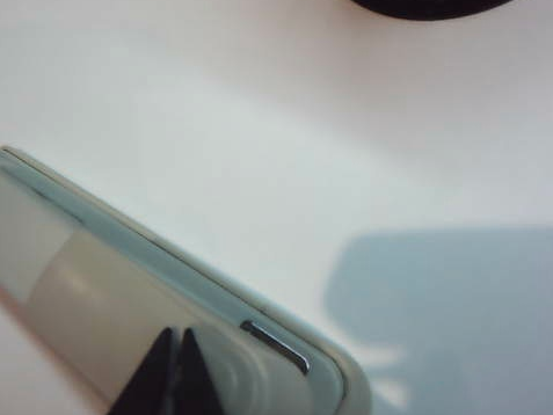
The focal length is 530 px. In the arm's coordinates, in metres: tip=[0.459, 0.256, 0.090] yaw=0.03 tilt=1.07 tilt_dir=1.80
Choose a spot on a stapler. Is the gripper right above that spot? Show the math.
Stapler: at (130, 292)
Where the gripper would land: (205, 351)
Gap right in the image ≈ -0.019 m
Gap up in the image ≈ 0.013 m
Image right, in the arm's axes = (cos(yaw), sin(yaw)) = (cos(0.03), sin(0.03)) = (1.000, 0.030)
Image up, in the arm's axes = (-sin(yaw), cos(yaw)) = (-0.030, 1.000)
Move = gap right × image right + gap up × image up = -0.019 × (1.000, 0.030) + 0.013 × (-0.030, 1.000) = (-0.019, 0.012) m
New position = tip + move = (0.459, 0.256) + (-0.019, 0.012) = (0.440, 0.268) m
Distance to move = √((-0.019)² + 0.012²) = 0.022 m
Lined up (within 0.02 m)? 0.022 ≥ 0.02, so no
